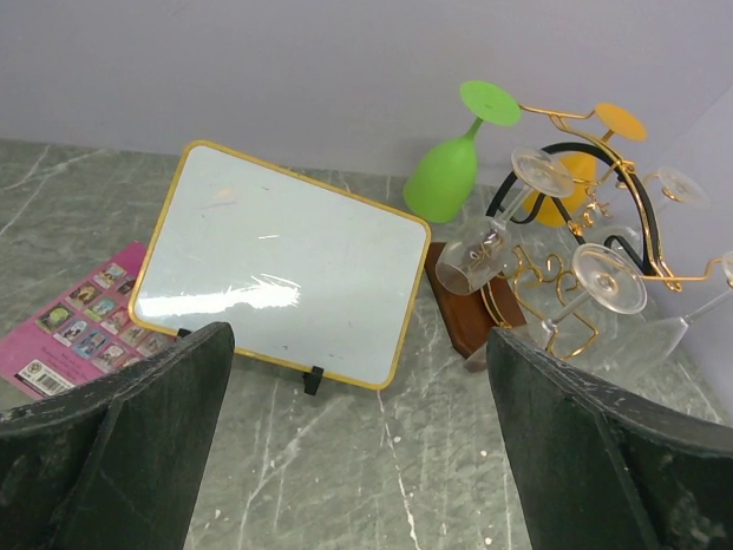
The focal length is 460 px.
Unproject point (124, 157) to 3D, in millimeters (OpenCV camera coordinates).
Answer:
(-339, -165, 641)

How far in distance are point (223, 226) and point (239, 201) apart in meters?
0.032

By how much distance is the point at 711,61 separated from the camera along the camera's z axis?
0.751m

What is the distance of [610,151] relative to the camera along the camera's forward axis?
0.495 meters

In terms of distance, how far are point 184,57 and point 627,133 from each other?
0.562m

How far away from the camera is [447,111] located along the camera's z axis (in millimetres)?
731

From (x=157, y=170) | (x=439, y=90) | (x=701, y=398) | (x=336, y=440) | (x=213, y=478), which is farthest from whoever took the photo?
(x=701, y=398)

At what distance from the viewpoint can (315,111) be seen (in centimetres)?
67.5

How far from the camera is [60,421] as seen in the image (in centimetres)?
6.8

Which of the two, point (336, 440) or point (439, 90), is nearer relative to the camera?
point (336, 440)

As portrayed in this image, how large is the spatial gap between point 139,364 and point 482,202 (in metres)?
0.817

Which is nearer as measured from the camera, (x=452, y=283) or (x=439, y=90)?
(x=452, y=283)

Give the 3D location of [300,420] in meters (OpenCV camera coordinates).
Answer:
(-0.073, 0.160, 0.507)

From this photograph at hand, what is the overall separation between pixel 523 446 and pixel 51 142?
2.359 ft

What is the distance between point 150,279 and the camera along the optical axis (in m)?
0.477

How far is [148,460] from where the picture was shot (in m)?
0.091

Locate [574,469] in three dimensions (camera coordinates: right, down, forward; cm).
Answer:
(3.9, 3.7, 8.7)

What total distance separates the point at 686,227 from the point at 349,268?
0.692 meters

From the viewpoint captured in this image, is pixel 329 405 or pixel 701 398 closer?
pixel 329 405

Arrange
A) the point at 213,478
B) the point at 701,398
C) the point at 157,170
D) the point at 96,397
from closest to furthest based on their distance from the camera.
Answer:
the point at 96,397 < the point at 213,478 < the point at 157,170 < the point at 701,398

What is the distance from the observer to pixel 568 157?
66.1 centimetres

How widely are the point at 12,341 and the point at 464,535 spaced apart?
504 millimetres

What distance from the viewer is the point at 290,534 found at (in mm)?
438
